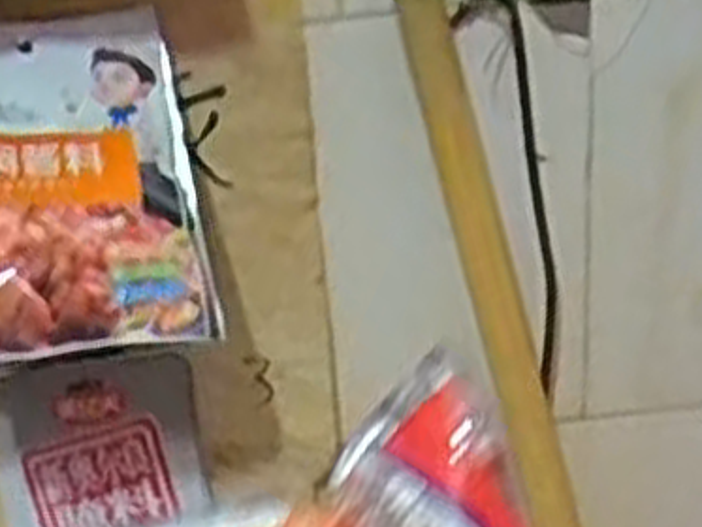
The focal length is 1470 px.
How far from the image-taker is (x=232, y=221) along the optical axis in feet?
3.055

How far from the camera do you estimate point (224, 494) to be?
989mm

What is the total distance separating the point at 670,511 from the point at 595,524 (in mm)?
57

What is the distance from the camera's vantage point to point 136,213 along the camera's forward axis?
0.821m

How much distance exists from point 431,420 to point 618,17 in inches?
21.13

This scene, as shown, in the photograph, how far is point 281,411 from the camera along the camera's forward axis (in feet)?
3.245

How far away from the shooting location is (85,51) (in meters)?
0.849

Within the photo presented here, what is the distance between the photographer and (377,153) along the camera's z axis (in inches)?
37.34

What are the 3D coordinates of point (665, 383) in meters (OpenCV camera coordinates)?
(0.212, 0.082, 1.021)

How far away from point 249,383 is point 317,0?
0.253 meters

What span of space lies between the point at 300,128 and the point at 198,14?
0.094m

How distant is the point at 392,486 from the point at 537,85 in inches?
20.93

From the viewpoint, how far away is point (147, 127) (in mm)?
847

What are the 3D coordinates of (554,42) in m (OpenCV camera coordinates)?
(0.122, -0.134, 0.925)

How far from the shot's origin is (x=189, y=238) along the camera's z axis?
81.8cm

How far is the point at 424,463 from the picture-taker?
440 mm

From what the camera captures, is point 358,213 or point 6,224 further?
point 358,213

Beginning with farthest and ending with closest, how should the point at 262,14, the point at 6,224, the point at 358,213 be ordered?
the point at 358,213 > the point at 262,14 > the point at 6,224

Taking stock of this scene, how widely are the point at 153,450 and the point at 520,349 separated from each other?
0.827 ft

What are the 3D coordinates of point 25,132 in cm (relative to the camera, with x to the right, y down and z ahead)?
(-18.2, -7.3, 81.4)

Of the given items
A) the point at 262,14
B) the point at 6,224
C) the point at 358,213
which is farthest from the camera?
the point at 358,213

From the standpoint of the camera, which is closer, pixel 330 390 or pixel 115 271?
pixel 115 271

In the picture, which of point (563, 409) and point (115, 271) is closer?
point (115, 271)
